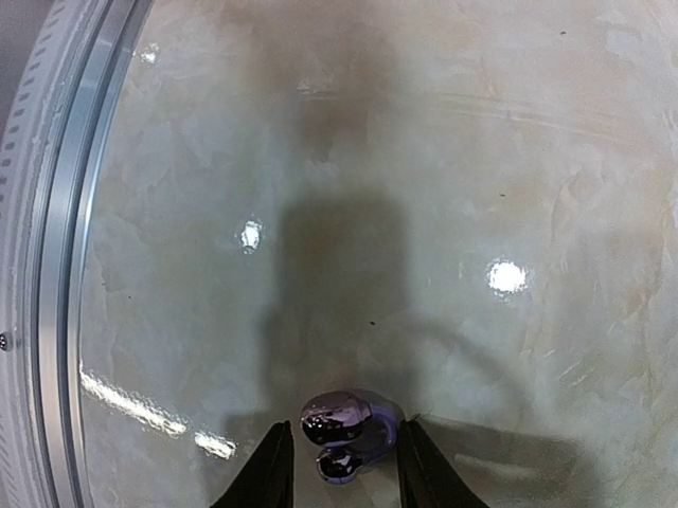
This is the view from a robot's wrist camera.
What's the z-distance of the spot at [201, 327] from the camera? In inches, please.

4.4 in, roughly.

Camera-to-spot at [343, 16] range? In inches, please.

4.2 in, roughly.

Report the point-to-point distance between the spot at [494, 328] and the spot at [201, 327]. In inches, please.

Approximately 3.6 in.

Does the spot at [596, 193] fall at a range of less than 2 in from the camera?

no

